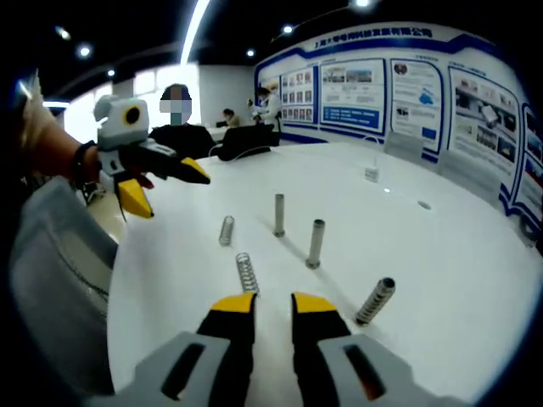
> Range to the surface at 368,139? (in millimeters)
Looks like 2028 mm.
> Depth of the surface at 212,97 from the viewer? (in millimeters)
Maybe 3734 mm.
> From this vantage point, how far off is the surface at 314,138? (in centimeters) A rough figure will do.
It's 296 cm away.
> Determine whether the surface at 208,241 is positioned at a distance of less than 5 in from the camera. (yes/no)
no
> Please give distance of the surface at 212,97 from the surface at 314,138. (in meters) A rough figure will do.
That's roughly 2.94 m.
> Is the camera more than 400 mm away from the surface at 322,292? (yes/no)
no
